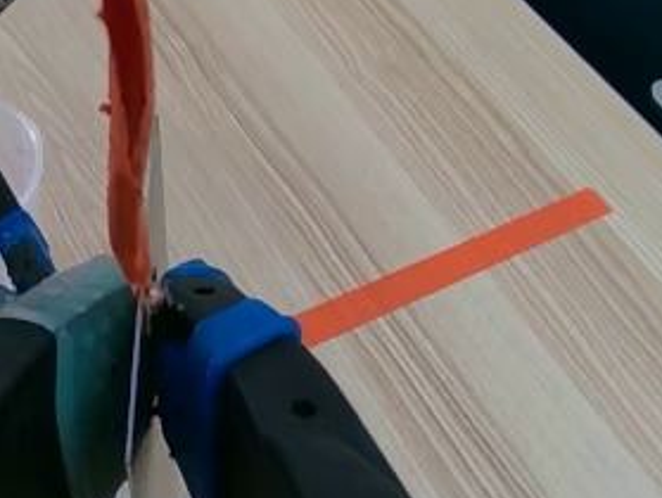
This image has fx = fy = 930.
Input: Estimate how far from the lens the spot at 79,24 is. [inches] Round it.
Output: I'd say 23 in.
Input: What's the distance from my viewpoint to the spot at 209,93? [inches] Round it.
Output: It's 22 in away.
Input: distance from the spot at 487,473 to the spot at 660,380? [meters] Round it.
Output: Around 0.10 m.
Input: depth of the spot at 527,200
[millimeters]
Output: It's 526 mm away.
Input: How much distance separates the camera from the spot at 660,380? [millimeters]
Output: Approximately 469 mm.
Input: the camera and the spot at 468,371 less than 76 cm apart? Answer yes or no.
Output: yes
